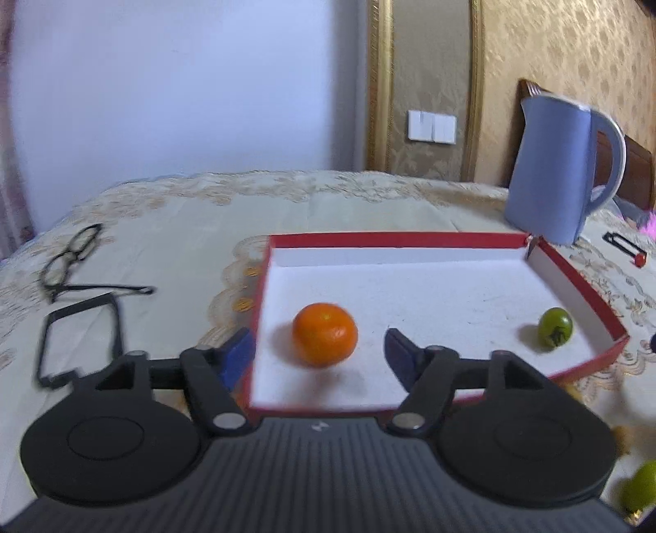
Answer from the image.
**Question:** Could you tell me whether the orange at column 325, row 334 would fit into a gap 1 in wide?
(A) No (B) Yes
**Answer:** (A)

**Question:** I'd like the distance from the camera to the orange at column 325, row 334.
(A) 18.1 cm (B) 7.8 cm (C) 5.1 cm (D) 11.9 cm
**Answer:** (A)

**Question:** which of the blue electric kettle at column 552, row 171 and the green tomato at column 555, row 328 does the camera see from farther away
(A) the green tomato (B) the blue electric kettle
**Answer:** (B)

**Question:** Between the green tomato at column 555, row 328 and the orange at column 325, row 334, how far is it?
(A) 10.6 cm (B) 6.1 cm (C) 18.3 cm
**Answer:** (C)

